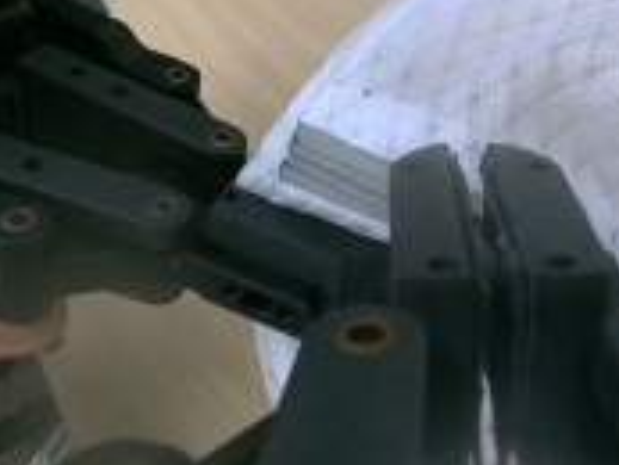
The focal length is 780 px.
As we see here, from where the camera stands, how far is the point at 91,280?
0.128m

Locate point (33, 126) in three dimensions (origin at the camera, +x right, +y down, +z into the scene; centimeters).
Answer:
(-5.4, -2.1, 16.0)

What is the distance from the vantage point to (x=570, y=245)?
7.8 cm

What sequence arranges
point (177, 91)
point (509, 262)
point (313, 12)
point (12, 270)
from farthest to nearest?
point (313, 12) > point (177, 91) > point (12, 270) > point (509, 262)

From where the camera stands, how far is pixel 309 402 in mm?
63

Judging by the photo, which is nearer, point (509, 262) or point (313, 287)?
point (509, 262)

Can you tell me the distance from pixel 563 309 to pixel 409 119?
55mm

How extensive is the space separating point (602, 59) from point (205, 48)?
0.186 meters

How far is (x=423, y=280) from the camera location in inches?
2.97

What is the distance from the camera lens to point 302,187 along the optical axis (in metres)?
0.116

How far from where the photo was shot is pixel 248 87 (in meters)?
0.276

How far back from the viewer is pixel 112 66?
6.47 inches

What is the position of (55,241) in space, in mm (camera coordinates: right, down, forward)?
(-37, 1, 121)

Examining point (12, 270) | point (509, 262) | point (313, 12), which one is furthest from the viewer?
point (313, 12)

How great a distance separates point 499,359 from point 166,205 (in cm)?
6.1

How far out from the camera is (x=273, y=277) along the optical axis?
125 mm

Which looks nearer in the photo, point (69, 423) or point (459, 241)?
point (459, 241)

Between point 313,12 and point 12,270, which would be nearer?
point 12,270

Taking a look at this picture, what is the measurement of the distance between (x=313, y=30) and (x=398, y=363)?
207 mm

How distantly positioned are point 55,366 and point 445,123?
0.232 metres

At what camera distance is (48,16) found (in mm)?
169

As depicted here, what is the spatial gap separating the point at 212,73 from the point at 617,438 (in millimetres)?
247

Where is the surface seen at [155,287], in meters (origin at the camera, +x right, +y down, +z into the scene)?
(-0.025, 0.009, 0.133)
